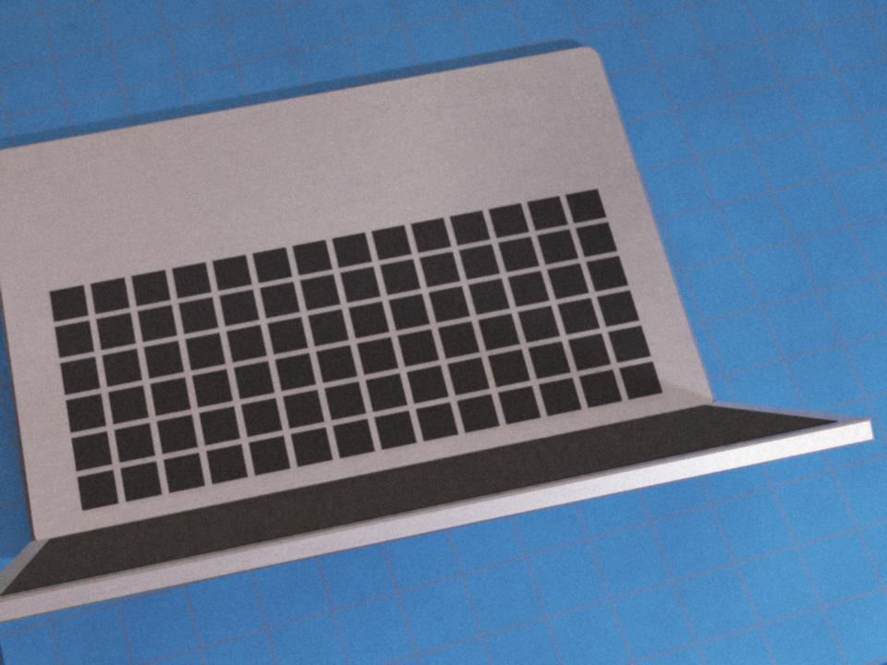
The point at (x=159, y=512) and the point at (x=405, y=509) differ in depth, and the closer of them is the point at (x=405, y=509).
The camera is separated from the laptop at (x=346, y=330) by 81.5 centimeters.
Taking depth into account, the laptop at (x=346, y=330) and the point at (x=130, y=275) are 10.5 centimeters apart.
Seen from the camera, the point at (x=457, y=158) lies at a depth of 86.1 centimeters.
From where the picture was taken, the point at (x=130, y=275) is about 82.6 centimeters away.
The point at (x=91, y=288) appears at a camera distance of 82.2 centimeters.
